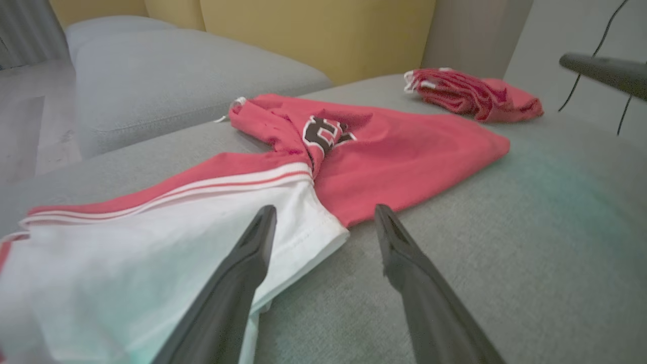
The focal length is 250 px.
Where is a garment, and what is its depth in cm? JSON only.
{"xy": [486, 97], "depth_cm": 30.8}
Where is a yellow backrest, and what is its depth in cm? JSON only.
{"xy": [358, 38], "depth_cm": 62.7}
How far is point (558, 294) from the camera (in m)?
0.15
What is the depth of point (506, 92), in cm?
29.6
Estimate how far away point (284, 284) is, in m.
0.13
